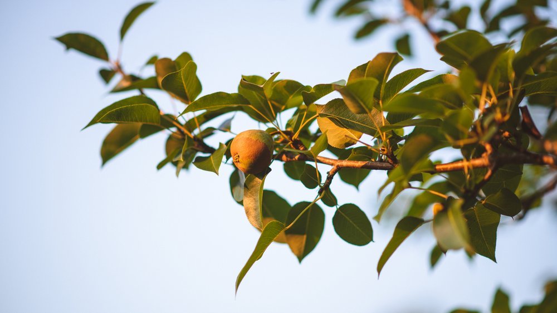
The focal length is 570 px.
Question: Length of the green leaf at pixel (129, 112)? (Unit: cm)
Answer: My estimate is 7.0 centimetres.

Question: need width of the ripening pear at pixel (252, 151)
(Unit: cm)
Answer: Something like 3.7 centimetres.

Question: If you stretched a string from the green leaf at pixel (129, 112) straight to the ripening pear at pixel (252, 151), how long would it be? (Unit: cm)
Answer: Somewhere around 12.6 centimetres.

